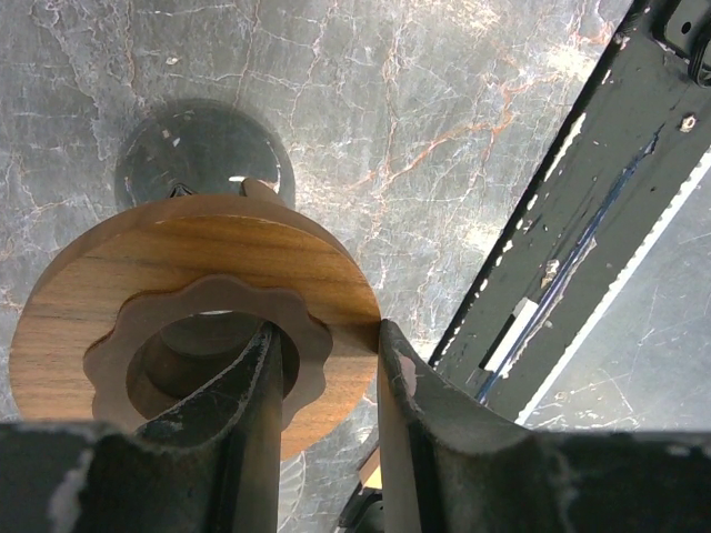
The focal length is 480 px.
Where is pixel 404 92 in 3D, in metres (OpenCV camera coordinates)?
(0.026, -0.094, 0.262)

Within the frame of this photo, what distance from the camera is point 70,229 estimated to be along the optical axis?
0.245 meters

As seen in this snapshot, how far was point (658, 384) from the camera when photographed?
1.580 ft

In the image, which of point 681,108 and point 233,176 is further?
point 681,108

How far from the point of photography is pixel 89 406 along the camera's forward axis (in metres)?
0.127

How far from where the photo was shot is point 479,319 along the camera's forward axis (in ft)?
1.206

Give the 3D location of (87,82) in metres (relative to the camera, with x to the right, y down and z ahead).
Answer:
(-0.123, -0.084, 0.214)

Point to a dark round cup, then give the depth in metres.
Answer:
[198,150], 0.244 metres

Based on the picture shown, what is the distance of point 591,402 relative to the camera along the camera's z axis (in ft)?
1.524

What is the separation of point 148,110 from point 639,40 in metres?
0.279

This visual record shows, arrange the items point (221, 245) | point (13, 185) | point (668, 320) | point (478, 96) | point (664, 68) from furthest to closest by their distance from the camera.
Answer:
point (668, 320)
point (664, 68)
point (478, 96)
point (13, 185)
point (221, 245)

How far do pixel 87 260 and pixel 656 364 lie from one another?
505 mm

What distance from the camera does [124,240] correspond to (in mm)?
106

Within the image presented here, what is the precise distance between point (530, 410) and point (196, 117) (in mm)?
376

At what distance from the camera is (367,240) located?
302mm

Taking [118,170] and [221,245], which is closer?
[221,245]

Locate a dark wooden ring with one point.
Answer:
(137, 267)

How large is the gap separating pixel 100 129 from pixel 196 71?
0.177 feet

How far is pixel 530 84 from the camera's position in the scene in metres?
0.281
